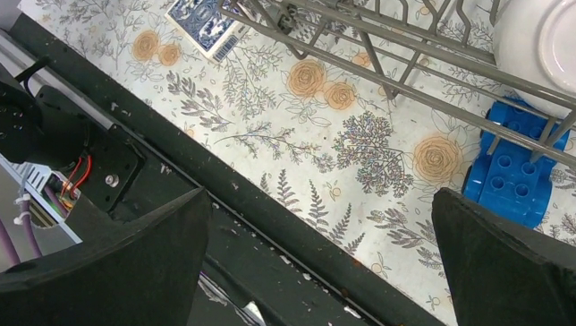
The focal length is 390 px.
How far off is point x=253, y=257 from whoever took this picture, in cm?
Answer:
36.3 cm.
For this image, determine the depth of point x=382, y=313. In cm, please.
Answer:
32.3 cm.
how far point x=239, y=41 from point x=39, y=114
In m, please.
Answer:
0.206 m.
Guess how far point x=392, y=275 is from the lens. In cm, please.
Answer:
31.2 cm.
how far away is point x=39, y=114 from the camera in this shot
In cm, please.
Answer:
39.1 cm.
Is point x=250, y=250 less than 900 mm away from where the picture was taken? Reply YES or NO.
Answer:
YES.
